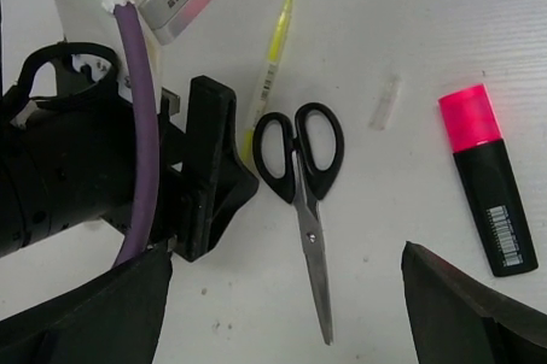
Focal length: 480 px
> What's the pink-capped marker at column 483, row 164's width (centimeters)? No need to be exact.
3
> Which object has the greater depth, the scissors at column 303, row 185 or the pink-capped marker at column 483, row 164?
scissors
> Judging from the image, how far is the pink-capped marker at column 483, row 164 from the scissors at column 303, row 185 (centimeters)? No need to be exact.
11
